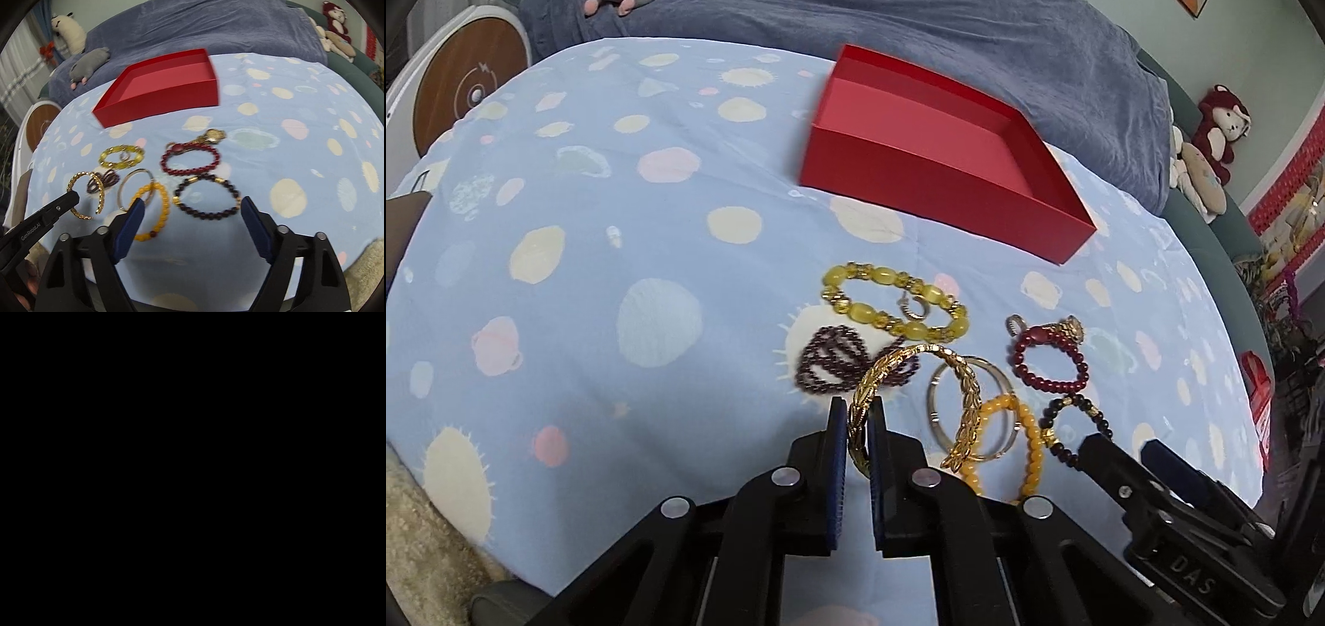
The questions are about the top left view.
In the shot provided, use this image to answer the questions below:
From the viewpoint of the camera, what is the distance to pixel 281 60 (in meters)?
0.340

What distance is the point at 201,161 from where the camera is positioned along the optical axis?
0.183 m

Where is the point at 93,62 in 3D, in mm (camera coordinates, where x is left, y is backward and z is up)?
(806, -800, 804)

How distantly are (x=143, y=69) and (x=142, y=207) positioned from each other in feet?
1.417

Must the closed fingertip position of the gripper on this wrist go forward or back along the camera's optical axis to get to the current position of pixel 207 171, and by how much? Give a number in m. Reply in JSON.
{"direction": "forward", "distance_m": 0.043}

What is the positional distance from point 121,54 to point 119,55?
0.026 metres

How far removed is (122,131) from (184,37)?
1009 mm

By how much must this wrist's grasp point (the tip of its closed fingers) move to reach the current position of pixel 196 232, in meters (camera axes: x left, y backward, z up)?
(-0.003, -0.008, -0.034)

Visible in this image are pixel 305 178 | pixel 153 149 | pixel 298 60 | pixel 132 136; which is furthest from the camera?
pixel 298 60

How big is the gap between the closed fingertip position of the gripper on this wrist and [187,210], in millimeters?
25

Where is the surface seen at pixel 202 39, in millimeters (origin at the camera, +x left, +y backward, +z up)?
(-63, -718, 781)

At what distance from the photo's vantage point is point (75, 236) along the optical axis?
0.148 metres

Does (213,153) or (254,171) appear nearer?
(254,171)

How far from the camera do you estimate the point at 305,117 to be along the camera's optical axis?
0.631ft

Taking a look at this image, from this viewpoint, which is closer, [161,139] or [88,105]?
[161,139]

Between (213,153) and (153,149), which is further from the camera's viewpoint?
(153,149)

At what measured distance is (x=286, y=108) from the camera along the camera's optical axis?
0.692 feet

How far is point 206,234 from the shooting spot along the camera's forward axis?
13.4 cm

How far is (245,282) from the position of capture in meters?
0.099

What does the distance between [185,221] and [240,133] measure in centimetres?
13.6

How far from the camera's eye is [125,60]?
0.797m

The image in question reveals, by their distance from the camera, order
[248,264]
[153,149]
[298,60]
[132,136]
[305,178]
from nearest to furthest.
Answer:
[248,264] < [305,178] < [153,149] < [132,136] < [298,60]

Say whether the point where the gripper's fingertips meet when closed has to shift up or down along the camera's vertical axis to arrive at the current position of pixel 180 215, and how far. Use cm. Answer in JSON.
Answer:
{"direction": "down", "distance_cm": 2.1}

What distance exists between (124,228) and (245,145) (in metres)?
0.165

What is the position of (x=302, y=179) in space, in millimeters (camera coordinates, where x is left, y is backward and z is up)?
(-132, -142, -21)

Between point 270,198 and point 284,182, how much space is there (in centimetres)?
2.7

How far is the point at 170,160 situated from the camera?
192 mm
